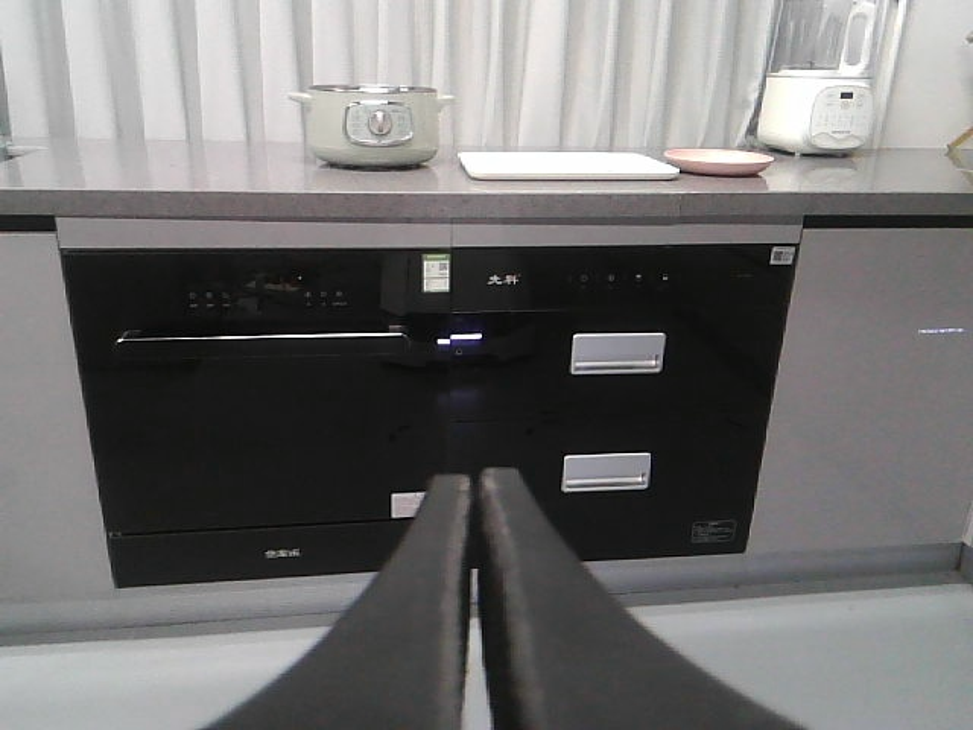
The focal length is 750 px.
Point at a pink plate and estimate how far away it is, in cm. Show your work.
Pixel: (735, 163)
Edge pixels: (669, 162), (771, 162)
Size in the image = 771 - 669 = 102 px
True size ≈ 17.8 cm
Distance from the camera = focal length · true size / size in the image = 750 · 17.8 / 102 = 130.9 cm
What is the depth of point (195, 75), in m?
1.68
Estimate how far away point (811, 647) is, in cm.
143.9
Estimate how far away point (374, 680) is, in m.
0.07
